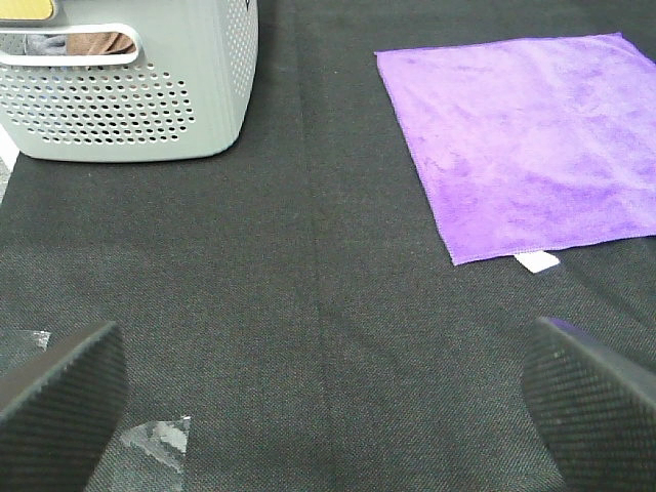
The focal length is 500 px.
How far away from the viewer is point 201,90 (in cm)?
35.5

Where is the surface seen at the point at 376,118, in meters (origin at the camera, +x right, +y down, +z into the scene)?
(0.045, -0.094, 0.451)

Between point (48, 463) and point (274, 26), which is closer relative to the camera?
point (48, 463)

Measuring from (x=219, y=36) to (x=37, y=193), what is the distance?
184mm

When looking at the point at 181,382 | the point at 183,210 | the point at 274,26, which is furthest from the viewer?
the point at 274,26

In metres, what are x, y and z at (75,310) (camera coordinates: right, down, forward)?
(-0.158, 0.055, 0.322)

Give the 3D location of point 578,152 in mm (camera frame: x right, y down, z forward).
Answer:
(210, -59, 424)

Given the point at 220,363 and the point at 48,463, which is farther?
the point at 220,363

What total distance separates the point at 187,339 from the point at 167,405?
4.0cm

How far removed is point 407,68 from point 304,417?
353mm

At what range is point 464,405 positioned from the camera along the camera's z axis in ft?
0.939

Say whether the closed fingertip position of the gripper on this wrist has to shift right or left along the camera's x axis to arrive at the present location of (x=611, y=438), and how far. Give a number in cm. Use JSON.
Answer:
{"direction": "right", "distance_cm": 5.1}

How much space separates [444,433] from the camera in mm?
276

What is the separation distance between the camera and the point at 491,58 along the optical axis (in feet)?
1.675

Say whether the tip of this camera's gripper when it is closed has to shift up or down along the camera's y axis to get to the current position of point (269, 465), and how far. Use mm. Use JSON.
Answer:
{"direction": "down", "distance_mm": 94}

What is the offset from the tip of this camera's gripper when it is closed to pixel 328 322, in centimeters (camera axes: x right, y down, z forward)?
(0.2, 3.1, 19.8)

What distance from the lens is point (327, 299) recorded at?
1.079ft

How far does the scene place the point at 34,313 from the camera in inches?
12.59

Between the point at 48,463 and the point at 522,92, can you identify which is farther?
the point at 522,92

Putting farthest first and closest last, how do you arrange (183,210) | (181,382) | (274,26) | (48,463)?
(274,26)
(183,210)
(181,382)
(48,463)

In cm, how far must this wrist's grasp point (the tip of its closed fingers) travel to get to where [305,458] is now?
17.3

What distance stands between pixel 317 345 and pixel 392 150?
0.189m

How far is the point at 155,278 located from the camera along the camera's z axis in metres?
0.338

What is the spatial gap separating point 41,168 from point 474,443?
0.366m

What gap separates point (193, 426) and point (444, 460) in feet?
0.443

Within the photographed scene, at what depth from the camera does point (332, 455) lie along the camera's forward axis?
268 millimetres

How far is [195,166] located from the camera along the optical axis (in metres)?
0.406
